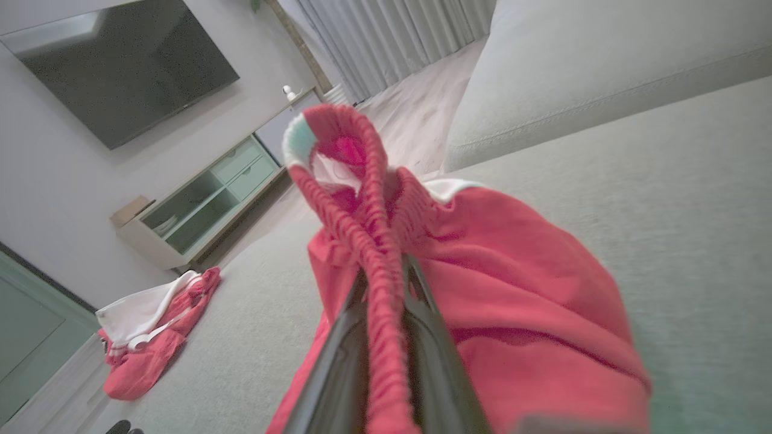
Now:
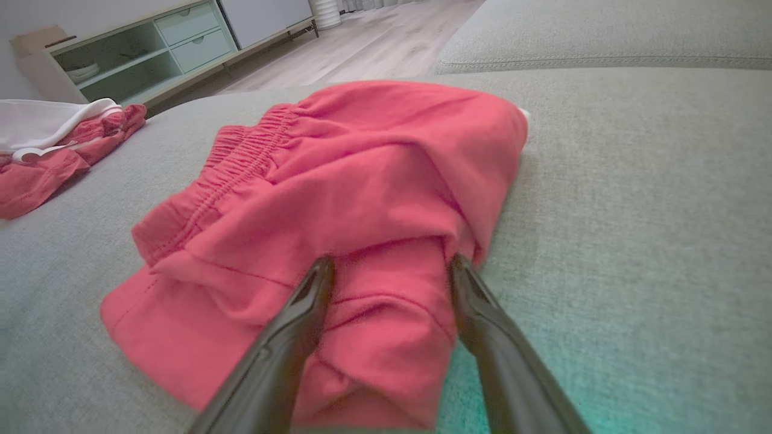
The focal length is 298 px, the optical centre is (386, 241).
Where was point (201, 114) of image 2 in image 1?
[262, 266]
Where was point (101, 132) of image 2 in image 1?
[189, 303]
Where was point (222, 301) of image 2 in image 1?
out of view
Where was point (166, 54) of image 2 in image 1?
[225, 191]
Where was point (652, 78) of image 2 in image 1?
[667, 138]
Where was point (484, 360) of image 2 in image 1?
on the gripper
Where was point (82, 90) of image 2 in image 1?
[167, 240]
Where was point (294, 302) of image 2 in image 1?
out of view
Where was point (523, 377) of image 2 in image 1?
on the gripper
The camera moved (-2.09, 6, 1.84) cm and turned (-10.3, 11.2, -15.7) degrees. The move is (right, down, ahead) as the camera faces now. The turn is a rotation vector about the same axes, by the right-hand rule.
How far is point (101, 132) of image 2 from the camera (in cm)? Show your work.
Match in image 1: (189, 303)
Lens distortion: too large to triangulate
Depth ≈ 35.1 cm
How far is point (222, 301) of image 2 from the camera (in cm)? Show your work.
Match in image 1: out of view, so can't triangulate
Depth ≈ 10.6 cm
